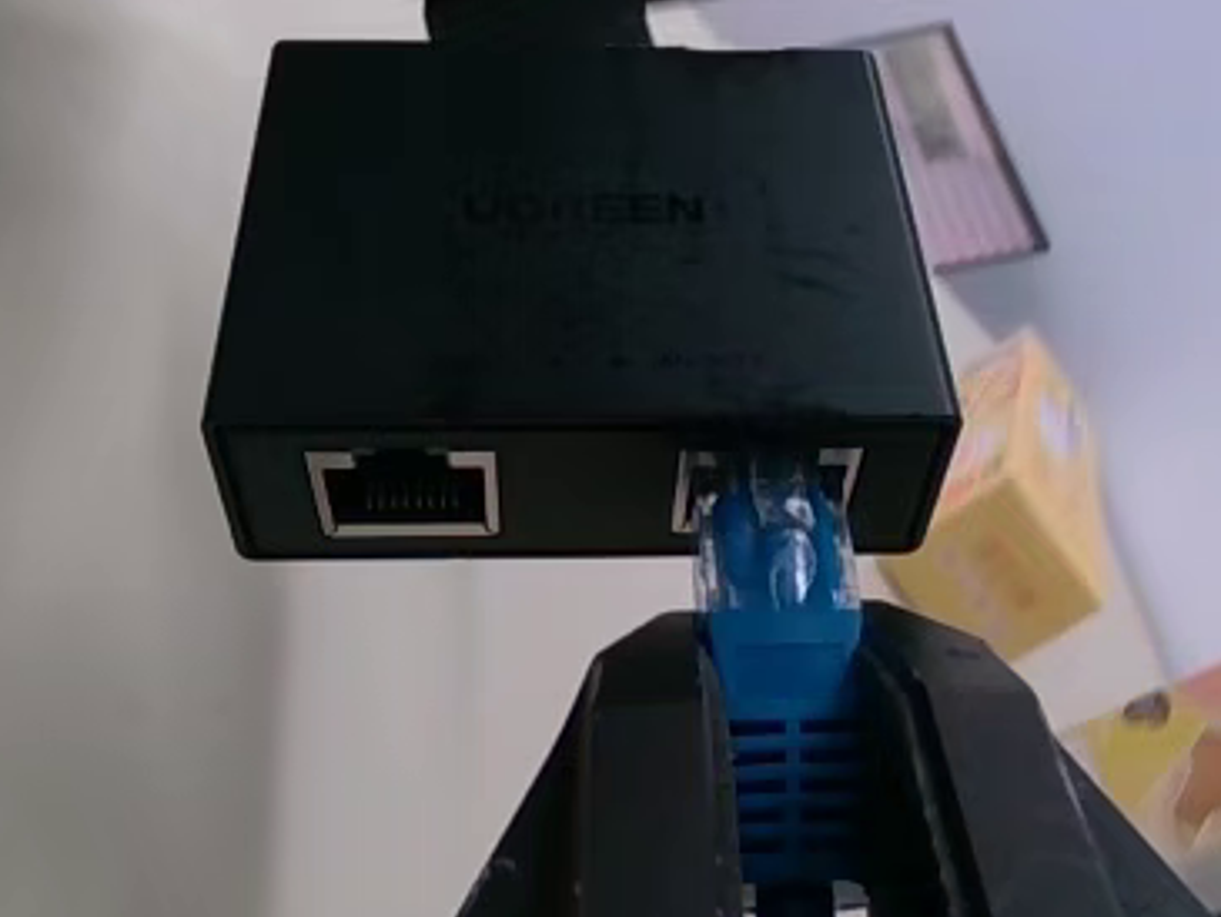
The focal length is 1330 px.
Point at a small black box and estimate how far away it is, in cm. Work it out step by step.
Pixel: (536, 279)
Opposite edges: (229, 301), (928, 301)
Apparent size = 928 - 229 = 699 px
Real size ≈ 6.3 cm
Distance = focal length · real size / apparent size = 1330 · 6.3 / 699 = 12.0 cm
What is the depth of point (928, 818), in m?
0.070
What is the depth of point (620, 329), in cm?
11.6
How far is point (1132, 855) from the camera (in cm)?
7.0
